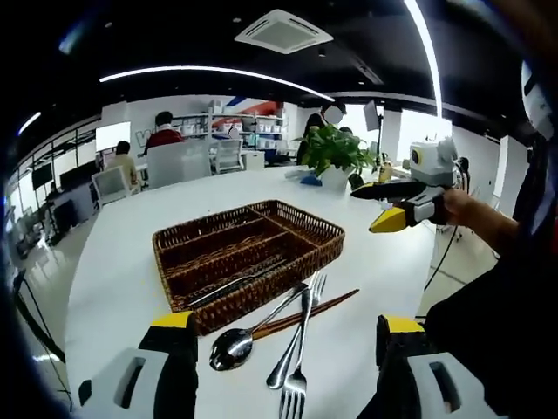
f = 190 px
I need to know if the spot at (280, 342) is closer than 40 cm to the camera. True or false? True
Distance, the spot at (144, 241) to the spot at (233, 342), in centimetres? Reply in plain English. The actual distance between the spot at (144, 241) and the spot at (233, 342) is close to 38.0 cm.
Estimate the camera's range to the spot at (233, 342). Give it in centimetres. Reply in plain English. The camera depth at the spot at (233, 342) is 18.4 cm.
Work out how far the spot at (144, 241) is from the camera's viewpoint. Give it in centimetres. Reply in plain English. In camera coordinates, the spot at (144, 241) has a depth of 37.5 cm.
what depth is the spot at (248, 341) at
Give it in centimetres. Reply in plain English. The spot at (248, 341) has a depth from the camera of 19.0 cm.
